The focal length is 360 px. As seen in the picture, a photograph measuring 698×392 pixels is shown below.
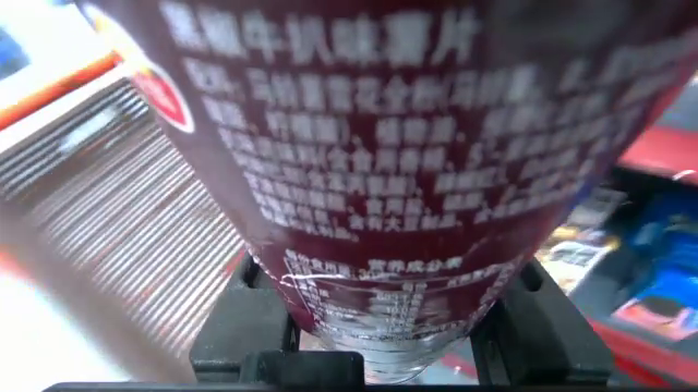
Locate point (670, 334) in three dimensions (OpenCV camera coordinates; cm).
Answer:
(54.9, 22.9, 62.3)

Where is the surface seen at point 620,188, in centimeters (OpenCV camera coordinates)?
(47.0, -2.3, 63.0)

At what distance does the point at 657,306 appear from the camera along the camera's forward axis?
23.29 inches

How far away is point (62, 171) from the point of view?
18.70 inches

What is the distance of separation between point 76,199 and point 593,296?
0.873 meters

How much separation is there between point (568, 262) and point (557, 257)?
0.021m

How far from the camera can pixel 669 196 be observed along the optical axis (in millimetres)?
610

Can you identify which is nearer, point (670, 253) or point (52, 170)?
point (52, 170)

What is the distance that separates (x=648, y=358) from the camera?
2.109ft

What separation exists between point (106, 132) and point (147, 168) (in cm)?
7.3

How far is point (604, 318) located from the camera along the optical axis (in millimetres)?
660

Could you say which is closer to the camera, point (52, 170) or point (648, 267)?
point (52, 170)

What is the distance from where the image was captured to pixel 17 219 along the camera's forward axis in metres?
0.447

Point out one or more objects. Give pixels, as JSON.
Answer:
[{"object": "maroon crisp can", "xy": [371, 163]}]

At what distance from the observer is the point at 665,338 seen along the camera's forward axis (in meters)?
0.632

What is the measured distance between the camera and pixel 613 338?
2.156ft

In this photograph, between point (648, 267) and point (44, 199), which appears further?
point (648, 267)

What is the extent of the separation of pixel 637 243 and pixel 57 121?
889 millimetres
